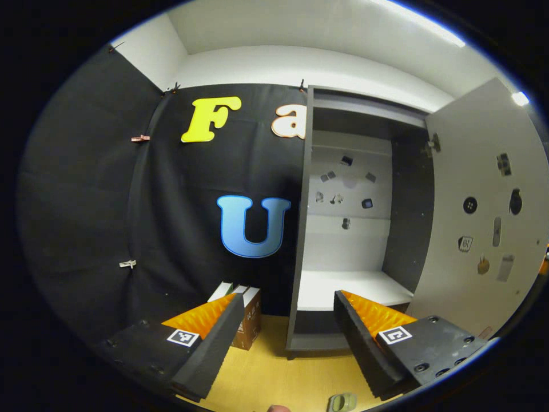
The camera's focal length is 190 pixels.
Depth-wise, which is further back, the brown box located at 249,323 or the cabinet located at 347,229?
The cabinet.
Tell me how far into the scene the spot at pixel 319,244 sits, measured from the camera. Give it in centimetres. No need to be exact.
About 65 centimetres.
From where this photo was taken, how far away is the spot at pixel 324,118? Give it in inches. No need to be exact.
About 20 inches.
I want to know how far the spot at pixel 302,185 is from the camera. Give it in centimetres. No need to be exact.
About 36 centimetres.
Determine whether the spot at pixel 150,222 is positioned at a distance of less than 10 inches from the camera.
No.
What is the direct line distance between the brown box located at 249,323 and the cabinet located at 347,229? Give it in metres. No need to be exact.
About 0.52 metres.
